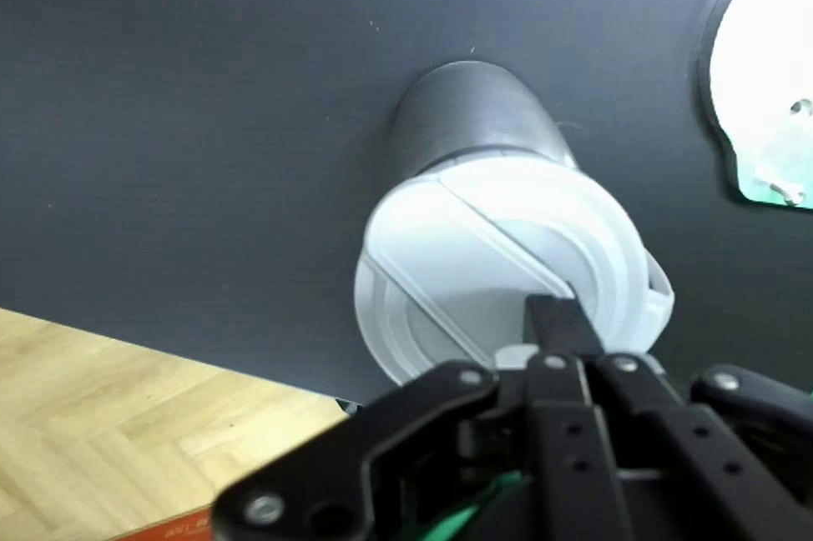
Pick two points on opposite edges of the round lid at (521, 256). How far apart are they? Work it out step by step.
Real span ≈ 8.3 cm
Opposite edges: (356, 278), (640, 241)
Span in the image = √((640 - 356)² + (278 - 241)²) = 286 px
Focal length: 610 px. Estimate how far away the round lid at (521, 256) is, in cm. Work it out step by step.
Depth = focal length × real span / span in the image = 610 × 8.3 / 286 = 17.7 cm
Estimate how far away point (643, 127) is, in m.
0.395
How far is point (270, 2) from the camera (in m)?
0.362
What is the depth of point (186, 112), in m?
0.389
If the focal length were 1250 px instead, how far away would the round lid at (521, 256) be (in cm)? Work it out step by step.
Depth = focal length × real span / span in the image = 1250 × 8.3 / 286 = 36.3 cm
